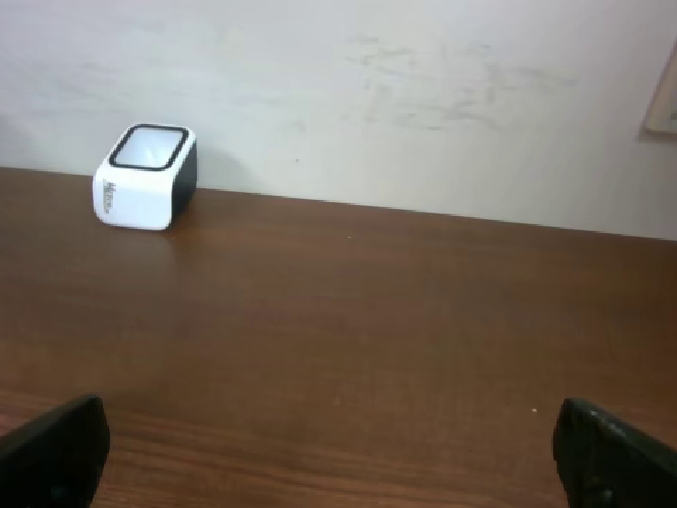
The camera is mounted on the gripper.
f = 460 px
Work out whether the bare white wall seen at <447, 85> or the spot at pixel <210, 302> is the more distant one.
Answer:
The bare white wall seen at <447, 85>
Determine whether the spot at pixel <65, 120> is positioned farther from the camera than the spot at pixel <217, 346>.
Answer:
Yes
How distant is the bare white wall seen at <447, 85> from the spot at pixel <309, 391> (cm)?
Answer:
About 40.4 centimeters
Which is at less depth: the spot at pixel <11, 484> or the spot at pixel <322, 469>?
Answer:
The spot at pixel <11, 484>
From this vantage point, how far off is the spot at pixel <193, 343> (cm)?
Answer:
About 36.0 centimeters
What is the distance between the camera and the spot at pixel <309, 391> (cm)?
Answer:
About 32.7 centimeters
